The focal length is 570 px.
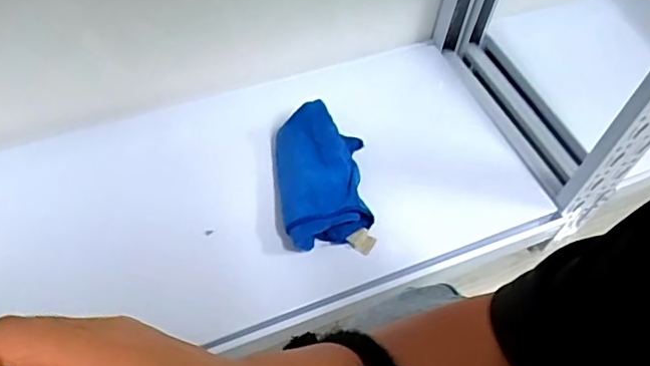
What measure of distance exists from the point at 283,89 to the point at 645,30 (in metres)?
0.882

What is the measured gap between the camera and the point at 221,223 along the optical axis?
76.7 centimetres

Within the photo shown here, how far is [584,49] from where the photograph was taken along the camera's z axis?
1.247m

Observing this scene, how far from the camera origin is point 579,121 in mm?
1434

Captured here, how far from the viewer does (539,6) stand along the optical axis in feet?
3.487

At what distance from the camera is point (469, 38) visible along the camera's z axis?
1043mm

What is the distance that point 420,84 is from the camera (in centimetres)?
97.9

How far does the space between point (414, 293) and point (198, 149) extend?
413mm

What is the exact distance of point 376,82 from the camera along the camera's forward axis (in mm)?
949

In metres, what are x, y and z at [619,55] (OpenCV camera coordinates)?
(0.673, -0.291, 1.294)

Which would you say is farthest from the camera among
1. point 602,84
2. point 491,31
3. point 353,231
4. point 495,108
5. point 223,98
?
point 602,84

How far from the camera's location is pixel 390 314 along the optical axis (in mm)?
477

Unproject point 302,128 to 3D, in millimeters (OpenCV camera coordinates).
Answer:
(-32, -78, 811)

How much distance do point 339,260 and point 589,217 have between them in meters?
0.441

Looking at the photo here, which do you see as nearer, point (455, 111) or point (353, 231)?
point (353, 231)

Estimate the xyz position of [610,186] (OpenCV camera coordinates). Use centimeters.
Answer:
(42.5, 0.4, 84.2)

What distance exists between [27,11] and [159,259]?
0.351 metres

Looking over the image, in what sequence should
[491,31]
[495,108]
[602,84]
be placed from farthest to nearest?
[602,84], [491,31], [495,108]

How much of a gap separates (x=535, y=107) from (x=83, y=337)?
2.997 ft

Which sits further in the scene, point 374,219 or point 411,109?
point 411,109

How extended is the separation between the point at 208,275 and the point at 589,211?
1.968ft

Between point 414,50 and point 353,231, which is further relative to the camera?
point 414,50

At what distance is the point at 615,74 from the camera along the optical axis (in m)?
1.342
